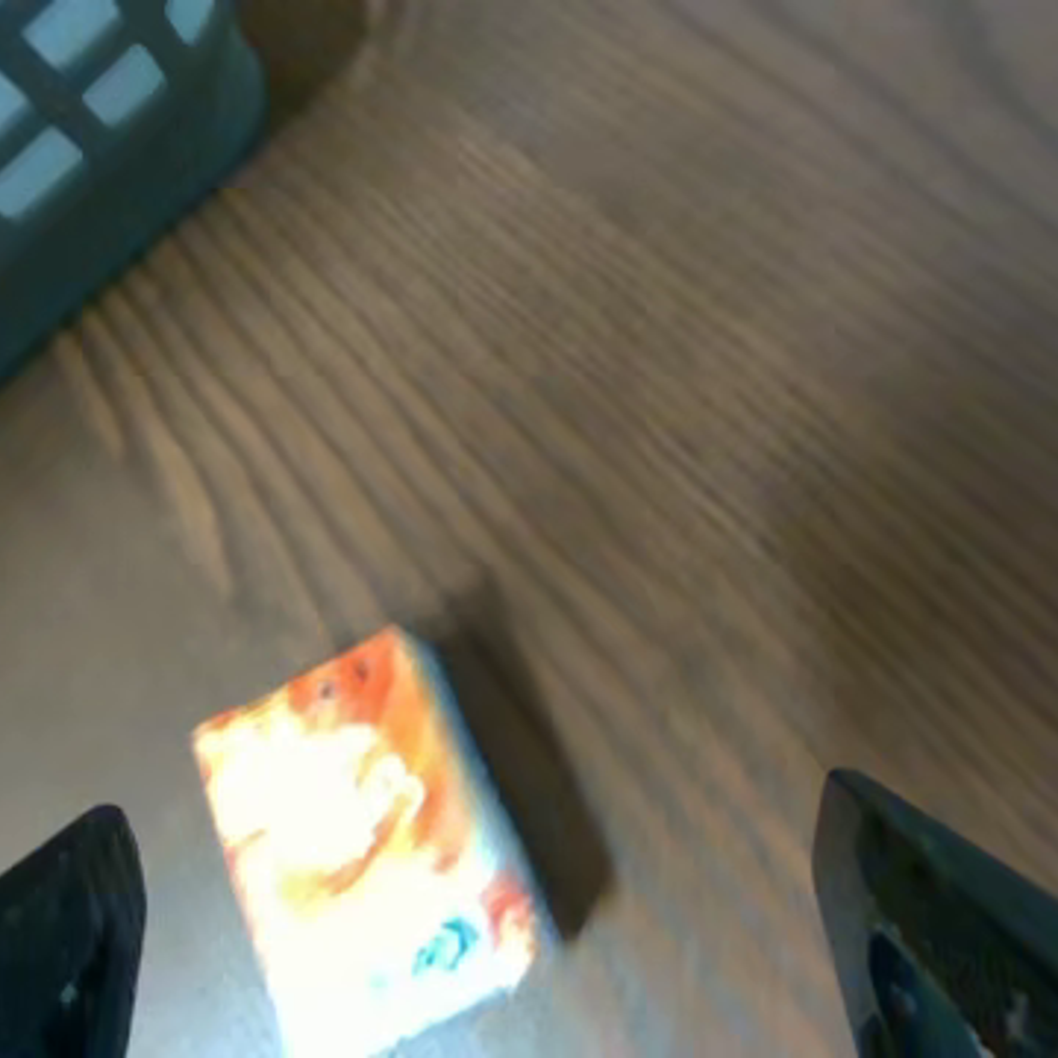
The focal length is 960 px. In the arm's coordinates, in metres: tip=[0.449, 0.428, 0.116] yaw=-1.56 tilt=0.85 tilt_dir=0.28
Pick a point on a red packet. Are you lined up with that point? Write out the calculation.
Red packet: pixel (371, 847)
Where the gripper would land if lowered straight down: (619, 895)
Gap right in the picture ≈ -0.045 m
Gap up in the picture ≈ 0.008 m
Picture right, in the arm's axes = (cos(yaw), sin(yaw)) = (cos(-1.56), sin(-1.56)) = (0.011, -1.000)
Picture up, in the arm's axes = (-sin(yaw), cos(yaw)) = (1.000, 0.011)
Move = gap right × picture right + gap up × picture up = -0.045 × (0.011, -1.000) + 0.008 × (1.000, 0.011) = (0.008, 0.045) m
Goal = tip + move = (0.449, 0.428) + (0.008, 0.045) = (0.457, 0.473) m
Length of the move = √(0.008² + 0.045²) = 0.046 m
Lined up (within 0.02 m)? 0.046 ≥ 0.02, so no
